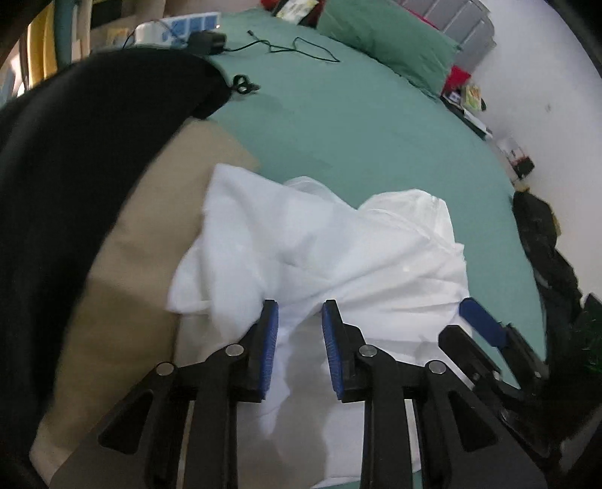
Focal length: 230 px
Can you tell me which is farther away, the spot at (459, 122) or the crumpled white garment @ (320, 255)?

My answer is the spot at (459, 122).

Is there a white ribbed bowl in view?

No.

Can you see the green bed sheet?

Yes.

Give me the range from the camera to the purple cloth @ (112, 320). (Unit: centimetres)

No purple cloth in view, so I can't say.

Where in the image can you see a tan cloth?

(143, 240)

